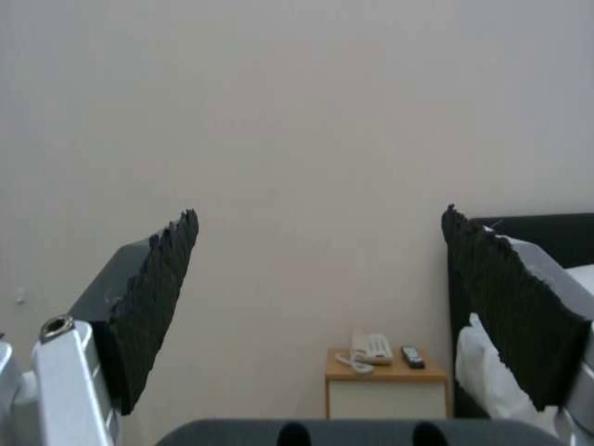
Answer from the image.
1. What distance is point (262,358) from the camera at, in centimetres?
Maybe 134.6 centimetres.
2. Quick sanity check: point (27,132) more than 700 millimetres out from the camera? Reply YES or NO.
YES.
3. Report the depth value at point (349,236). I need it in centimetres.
I'd say 132.6 centimetres.
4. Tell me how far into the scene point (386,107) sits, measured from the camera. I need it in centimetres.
132.4 centimetres or so.
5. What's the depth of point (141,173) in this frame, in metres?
1.486 metres or so.
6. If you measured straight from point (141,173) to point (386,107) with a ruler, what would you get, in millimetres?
~1200 millimetres
